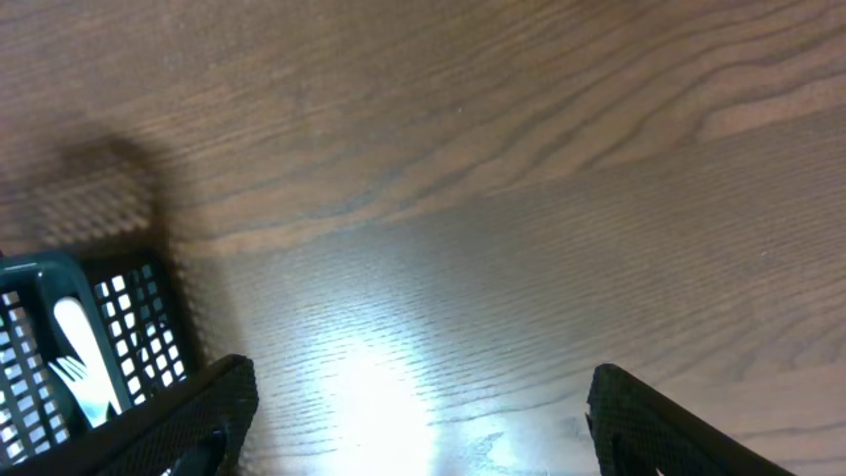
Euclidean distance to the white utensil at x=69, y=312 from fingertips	34.5 centimeters
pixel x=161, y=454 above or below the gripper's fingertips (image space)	below
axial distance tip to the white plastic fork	17.5 centimeters
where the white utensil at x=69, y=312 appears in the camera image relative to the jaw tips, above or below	above
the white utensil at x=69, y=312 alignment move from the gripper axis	left: 26.3 centimeters, down: 11.3 centimeters
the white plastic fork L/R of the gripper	left
